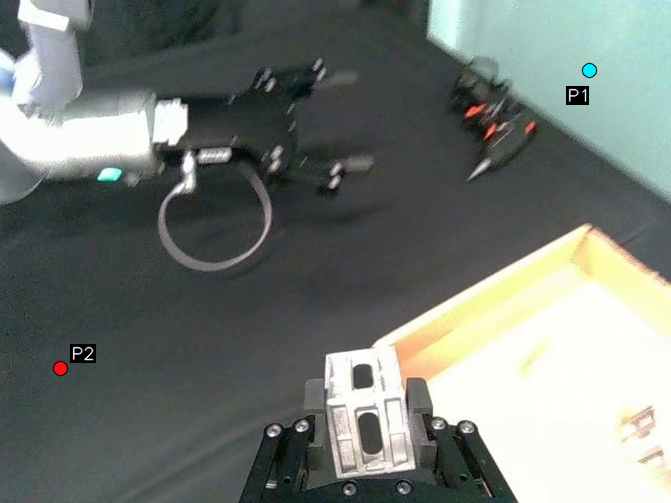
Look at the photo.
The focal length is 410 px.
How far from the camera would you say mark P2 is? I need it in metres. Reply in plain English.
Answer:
The depth of mark P2 is 0.304 m.
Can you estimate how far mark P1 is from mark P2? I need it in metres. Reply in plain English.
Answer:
As the crow flies, mark P2 to mark P1 is 0.858 m.
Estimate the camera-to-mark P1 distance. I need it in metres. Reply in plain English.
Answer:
Mark P1 is at a depth of 0.705 m.
